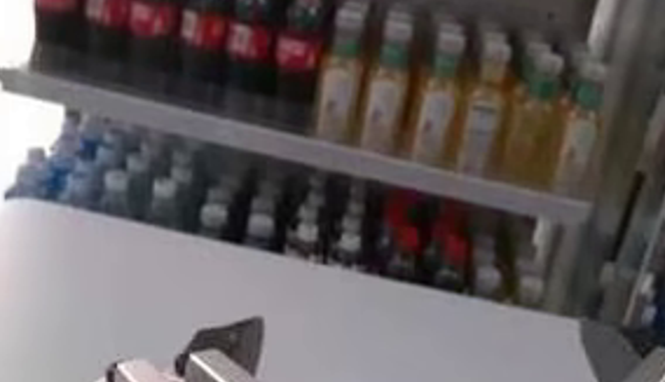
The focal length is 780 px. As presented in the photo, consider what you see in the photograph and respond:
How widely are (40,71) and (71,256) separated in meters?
0.66

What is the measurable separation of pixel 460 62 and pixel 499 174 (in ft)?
0.58

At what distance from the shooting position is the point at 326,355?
51.8 cm

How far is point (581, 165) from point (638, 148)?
0.11 metres

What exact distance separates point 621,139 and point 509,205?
18.7 cm

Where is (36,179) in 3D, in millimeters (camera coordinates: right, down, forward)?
(-457, -20, 1228)

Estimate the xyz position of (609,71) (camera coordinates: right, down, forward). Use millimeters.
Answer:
(417, -179, 1125)

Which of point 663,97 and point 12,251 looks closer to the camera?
point 12,251

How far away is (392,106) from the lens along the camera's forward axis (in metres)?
1.11

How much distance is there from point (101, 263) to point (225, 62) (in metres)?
0.61

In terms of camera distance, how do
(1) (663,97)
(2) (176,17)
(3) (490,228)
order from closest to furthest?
(1) (663,97) → (2) (176,17) → (3) (490,228)

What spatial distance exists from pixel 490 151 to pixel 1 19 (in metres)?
1.17

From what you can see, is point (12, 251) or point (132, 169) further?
point (132, 169)

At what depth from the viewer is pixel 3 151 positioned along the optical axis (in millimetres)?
1816

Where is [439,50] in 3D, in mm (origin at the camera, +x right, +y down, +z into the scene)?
(155, -201, 1092)

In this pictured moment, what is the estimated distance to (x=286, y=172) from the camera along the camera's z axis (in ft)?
4.51

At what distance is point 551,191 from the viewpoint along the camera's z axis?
1.14m

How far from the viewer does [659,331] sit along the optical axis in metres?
1.23

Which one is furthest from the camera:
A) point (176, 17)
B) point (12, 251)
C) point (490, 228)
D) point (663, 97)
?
point (490, 228)

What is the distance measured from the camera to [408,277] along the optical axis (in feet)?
3.85

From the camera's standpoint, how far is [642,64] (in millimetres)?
1071

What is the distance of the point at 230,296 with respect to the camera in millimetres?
561

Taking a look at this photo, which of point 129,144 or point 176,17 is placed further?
point 129,144
